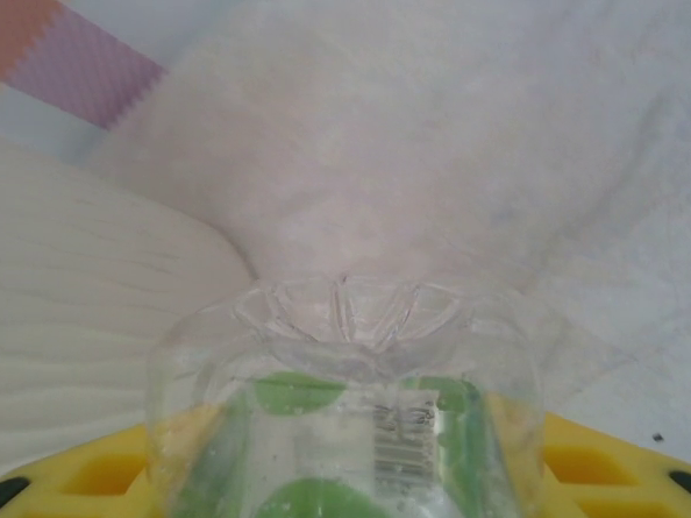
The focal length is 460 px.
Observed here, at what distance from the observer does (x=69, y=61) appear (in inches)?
13.62

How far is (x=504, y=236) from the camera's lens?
0.204m

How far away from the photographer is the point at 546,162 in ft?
0.658

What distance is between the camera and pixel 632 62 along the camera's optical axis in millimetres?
190

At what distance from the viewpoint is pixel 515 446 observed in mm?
70

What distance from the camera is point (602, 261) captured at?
18.3 cm

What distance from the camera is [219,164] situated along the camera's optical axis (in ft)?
1.021

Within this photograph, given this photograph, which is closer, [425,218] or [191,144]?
[425,218]

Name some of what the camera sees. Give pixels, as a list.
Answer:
- clear green-labelled bottle (341, 426)

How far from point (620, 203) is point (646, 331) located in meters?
0.050

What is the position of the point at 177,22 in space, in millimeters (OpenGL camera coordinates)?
(-131, 184, -348)

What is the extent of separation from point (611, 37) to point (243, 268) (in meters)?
0.219

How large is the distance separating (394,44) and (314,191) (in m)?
0.093

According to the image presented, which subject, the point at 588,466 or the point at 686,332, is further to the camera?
the point at 686,332

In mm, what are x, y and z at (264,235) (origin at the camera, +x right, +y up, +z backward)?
(-49, 14, -277)

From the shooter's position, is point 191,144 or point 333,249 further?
point 191,144

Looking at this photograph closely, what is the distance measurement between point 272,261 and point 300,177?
52 millimetres

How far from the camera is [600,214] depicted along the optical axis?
0.186m
